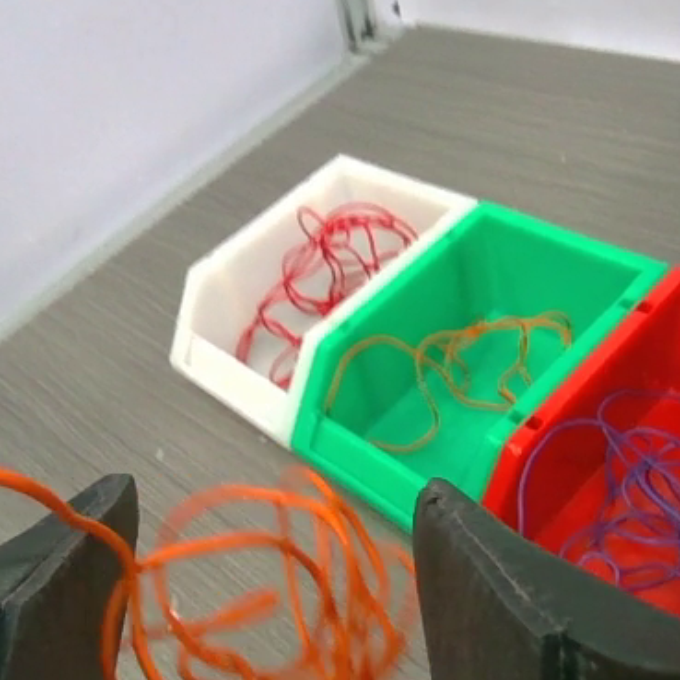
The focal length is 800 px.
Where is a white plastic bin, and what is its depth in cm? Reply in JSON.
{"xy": [233, 277], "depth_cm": 51.8}
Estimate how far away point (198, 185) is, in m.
0.74
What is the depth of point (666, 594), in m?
0.37
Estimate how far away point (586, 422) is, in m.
0.36
